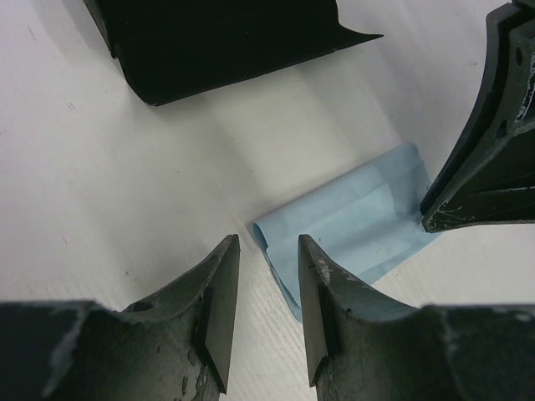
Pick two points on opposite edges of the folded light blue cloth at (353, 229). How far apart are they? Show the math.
Actual size ≈ 6.8 cm
Opposite edges: (329, 182), (379, 278)
Apparent size = √((379 − 329)² + (278 − 182)²) = 108 px
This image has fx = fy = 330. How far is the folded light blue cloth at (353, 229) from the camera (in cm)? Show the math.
Depth = focal length × actual size ÷ apparent size = 330 × 6.8 ÷ 108 = 20.8 cm
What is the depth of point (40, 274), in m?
0.147
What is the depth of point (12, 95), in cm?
15.9
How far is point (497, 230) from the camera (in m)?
0.251
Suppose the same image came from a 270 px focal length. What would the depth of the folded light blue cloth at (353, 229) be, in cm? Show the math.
Depth = focal length × actual size ÷ apparent size = 270 × 6.8 ÷ 108 = 17.0 cm
